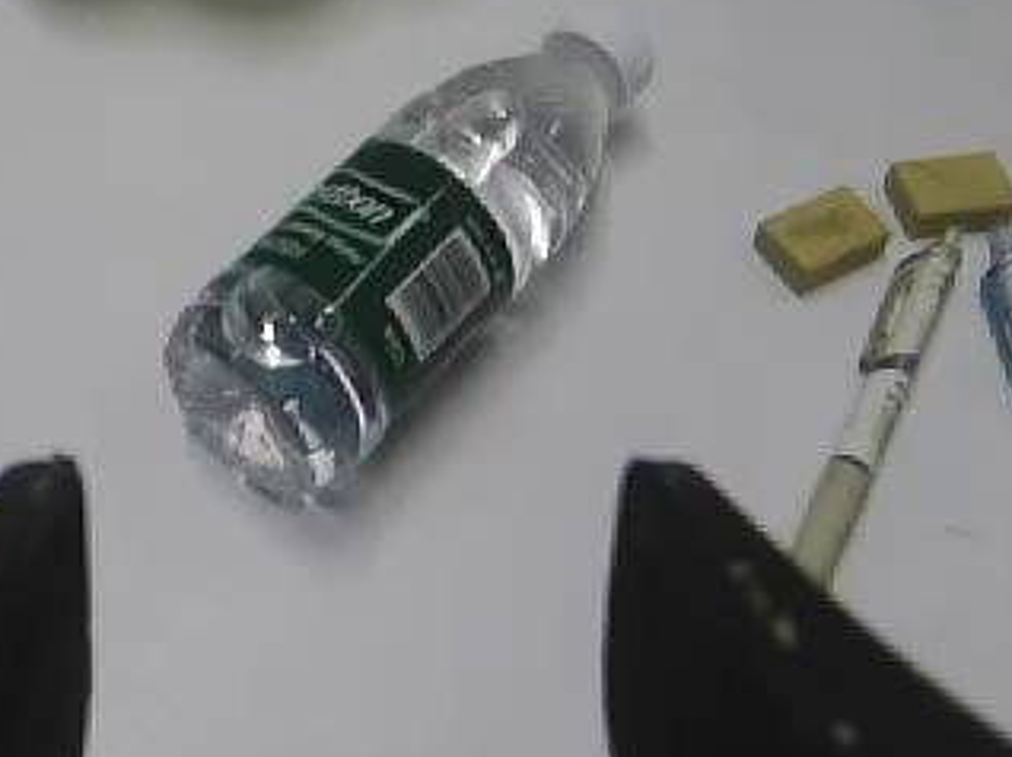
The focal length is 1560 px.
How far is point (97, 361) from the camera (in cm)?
43.4
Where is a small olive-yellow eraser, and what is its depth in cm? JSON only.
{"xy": [962, 192], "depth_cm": 46.1}
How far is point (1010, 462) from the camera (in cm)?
41.5
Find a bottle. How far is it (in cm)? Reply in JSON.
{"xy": [348, 306], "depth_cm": 37.7}
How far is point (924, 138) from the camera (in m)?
0.49
